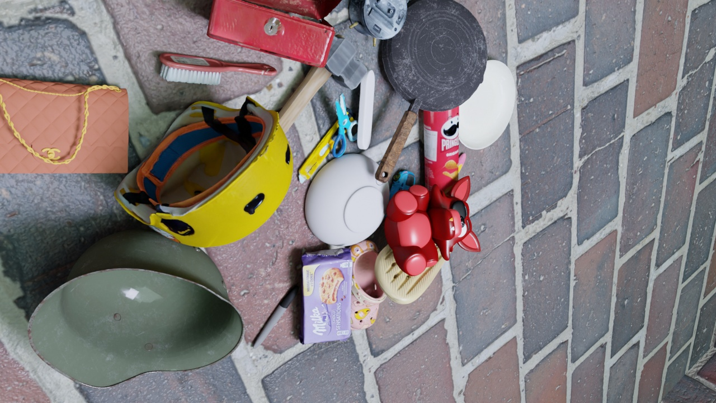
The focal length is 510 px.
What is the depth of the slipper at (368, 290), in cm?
100.9
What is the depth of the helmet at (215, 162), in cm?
67.8
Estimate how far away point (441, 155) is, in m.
0.97
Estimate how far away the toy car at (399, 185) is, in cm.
101.4
